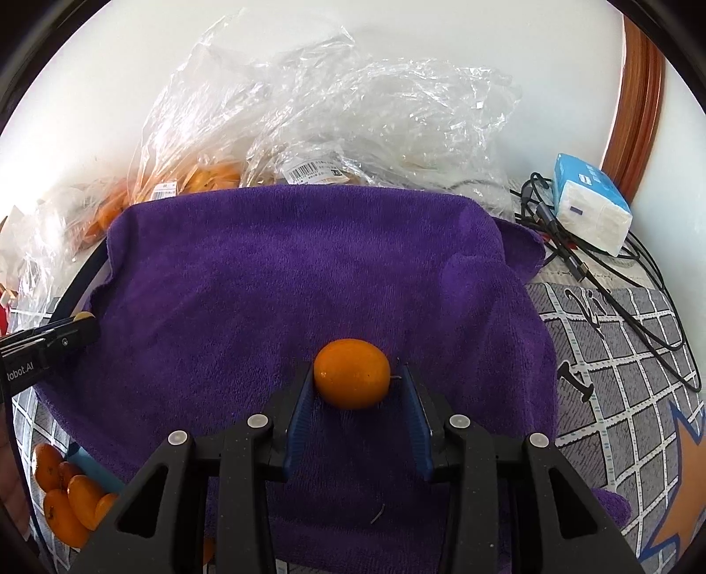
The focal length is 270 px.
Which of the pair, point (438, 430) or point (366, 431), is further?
point (366, 431)

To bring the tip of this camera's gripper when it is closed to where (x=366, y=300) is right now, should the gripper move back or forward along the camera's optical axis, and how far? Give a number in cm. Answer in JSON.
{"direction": "forward", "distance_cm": 2.9}

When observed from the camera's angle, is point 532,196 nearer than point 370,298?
No

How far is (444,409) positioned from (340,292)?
0.10 m

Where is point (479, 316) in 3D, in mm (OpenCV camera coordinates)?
(60, 8, 126)

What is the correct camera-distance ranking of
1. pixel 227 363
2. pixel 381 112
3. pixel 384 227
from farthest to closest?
pixel 381 112 → pixel 384 227 → pixel 227 363

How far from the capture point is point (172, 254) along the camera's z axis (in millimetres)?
193

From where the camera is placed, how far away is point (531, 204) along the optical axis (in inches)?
9.53

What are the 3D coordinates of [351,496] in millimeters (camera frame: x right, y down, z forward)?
(-3, 83, 93)

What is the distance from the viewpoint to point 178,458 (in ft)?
0.18

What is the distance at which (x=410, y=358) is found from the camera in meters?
0.13

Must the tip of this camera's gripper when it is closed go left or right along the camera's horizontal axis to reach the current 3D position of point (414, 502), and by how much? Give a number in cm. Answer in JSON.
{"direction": "right", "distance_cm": 2.3}

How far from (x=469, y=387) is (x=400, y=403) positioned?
0.03 m

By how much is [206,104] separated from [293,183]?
170mm

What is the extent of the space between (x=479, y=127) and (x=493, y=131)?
0.059 feet

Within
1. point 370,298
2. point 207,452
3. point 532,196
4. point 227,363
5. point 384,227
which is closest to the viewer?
point 207,452

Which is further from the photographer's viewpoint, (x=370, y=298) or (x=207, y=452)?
(x=370, y=298)

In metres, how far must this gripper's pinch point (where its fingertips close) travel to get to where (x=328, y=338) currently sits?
0.03

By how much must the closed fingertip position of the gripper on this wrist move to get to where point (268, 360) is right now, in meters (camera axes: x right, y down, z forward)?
(-0.048, -0.005, 0.005)

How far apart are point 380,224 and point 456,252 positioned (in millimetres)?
56

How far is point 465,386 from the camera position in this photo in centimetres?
11.7

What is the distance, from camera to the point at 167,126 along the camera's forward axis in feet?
0.70

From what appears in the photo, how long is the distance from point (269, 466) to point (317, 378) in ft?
0.16

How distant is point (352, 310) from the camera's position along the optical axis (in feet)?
0.50

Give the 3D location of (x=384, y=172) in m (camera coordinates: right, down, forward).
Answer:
(0.021, -0.106, 0.206)

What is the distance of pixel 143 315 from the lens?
0.15m

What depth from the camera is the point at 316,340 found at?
5.57 inches
